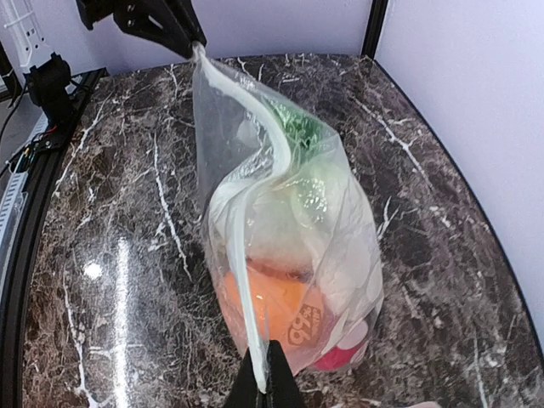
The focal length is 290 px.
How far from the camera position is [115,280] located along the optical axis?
1.059ft

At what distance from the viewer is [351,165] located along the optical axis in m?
0.441

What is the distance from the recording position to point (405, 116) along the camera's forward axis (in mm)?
527

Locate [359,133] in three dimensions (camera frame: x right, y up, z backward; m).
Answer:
(0.169, 0.127, -0.489)

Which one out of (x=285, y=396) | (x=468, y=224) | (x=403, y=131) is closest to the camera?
(x=285, y=396)

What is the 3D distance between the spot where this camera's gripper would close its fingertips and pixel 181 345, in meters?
0.235

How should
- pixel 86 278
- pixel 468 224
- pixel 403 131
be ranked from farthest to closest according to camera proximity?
pixel 403 131 → pixel 468 224 → pixel 86 278

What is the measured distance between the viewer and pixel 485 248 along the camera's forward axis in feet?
1.172

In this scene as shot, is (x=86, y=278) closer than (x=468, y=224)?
Yes

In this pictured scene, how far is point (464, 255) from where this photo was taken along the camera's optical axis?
0.351 m

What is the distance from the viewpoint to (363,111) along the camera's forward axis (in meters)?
0.526

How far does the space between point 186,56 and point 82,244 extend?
0.298 metres

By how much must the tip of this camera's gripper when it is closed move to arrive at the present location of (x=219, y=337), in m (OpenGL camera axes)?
(-0.049, -0.092, -0.199)

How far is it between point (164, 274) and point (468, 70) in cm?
59.4

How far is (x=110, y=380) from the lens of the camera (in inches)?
9.95

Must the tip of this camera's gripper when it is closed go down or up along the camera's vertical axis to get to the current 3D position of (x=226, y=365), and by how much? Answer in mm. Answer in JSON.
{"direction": "down", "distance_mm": 119}

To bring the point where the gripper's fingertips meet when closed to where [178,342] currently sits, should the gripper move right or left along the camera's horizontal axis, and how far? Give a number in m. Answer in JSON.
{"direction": "left", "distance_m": 0.094}

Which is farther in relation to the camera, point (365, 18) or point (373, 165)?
point (365, 18)

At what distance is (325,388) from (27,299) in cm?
39.7

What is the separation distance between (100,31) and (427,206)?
80.7 cm

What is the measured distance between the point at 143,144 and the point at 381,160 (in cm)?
40.0

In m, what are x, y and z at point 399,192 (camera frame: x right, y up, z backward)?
(0.207, 0.018, -0.413)

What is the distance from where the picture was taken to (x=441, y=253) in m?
0.354

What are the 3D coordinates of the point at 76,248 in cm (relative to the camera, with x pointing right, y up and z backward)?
(-26.1, -6.1, -34.4)

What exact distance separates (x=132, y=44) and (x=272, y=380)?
0.786m

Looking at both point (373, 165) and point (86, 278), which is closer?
point (86, 278)

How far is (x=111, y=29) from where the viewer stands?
566 mm
